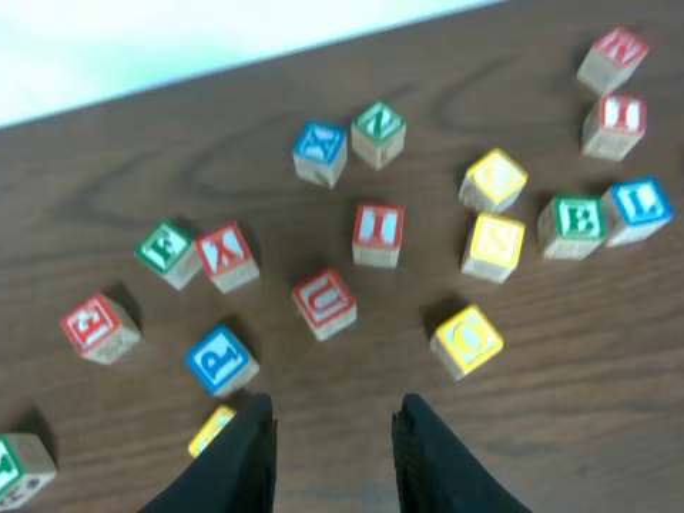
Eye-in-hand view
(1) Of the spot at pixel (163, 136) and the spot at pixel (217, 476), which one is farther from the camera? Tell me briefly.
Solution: Looks like the spot at pixel (163, 136).
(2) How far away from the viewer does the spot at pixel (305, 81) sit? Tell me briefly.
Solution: 38.8 cm.
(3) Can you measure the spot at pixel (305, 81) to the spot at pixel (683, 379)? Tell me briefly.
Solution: 34.3 cm
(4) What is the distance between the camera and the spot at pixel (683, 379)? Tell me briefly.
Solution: Roughly 28.8 cm from the viewpoint.
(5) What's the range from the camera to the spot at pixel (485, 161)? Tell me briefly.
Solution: Estimated at 31.7 cm.
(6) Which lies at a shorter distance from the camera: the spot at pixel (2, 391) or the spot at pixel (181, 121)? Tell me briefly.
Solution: The spot at pixel (2, 391).
